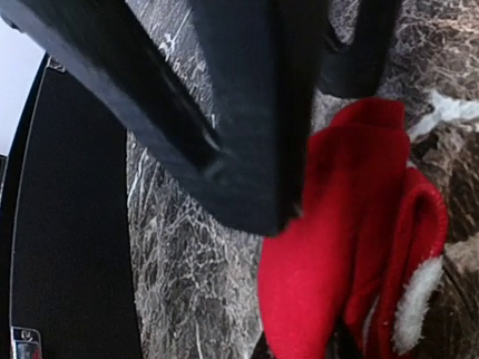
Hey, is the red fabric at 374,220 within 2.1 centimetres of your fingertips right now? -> Nope
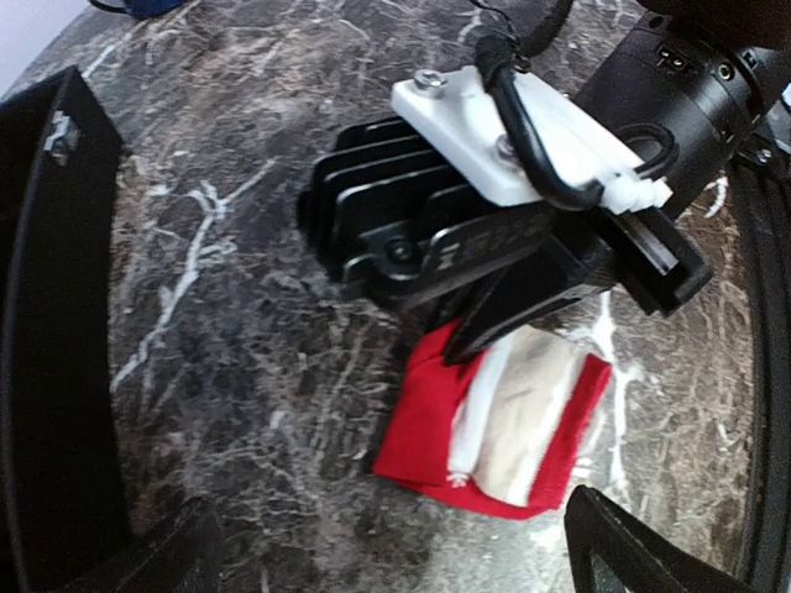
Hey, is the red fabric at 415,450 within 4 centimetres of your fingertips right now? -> Nope
